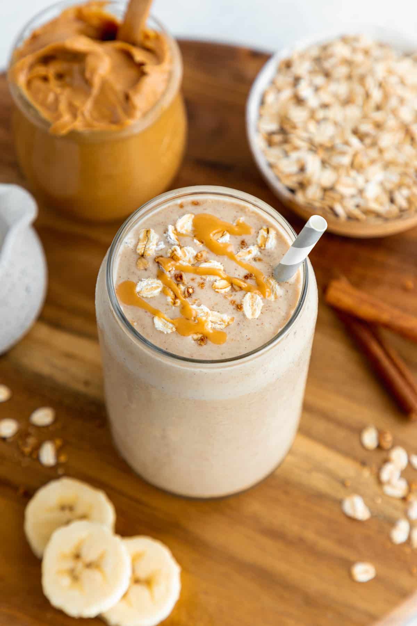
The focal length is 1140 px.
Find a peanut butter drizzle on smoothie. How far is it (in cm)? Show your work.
Position in the image: (170, 285)
Opposite edges: (152, 314), (252, 230)
Size in the image = sqrt((252 - 152)^2 + (314 - 230)^2) = 131 px
True size ≈ 4.5 cm
Distance = focal length * true size / size in the image = 1140 * 4.5 / 131 = 39.2 cm
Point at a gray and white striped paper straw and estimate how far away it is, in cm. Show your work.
Position in the image: (300, 248)
Opposite edges: (277, 281), (323, 217)
Size in the image = sqrt((323 - 277)^2 + (281 - 217)^2) = 79 px
True size ≈ 2.6 cm
Distance = focal length * true size / size in the image = 1140 * 2.6 / 79 = 37.5 cm
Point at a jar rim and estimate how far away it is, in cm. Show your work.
Position in the image: (188, 194)
Opposite edges: (107, 256), (308, 284)
Size in the image = sqrt((308 - 107)^2 + (284 - 256)^2) = 203 px
True size ≈ 7.0 cm
Distance = focal length * true size / size in the image = 1140 * 7.0 / 203 = 39.3 cm
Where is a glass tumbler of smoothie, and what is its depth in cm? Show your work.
Position in the image: (203, 341)
Opposite edges: (203, 188), (205, 496)
Size in the image = sqrt((205 - 203)^2 + (496 - 188)^2) = 308 px
True size ≈ 10.7 cm
Distance = focal length * true size / size in the image = 1140 * 10.7 / 308 = 39.6 cm
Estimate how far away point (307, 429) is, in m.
0.495
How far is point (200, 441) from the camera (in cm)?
42.3
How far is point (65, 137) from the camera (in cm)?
47.4
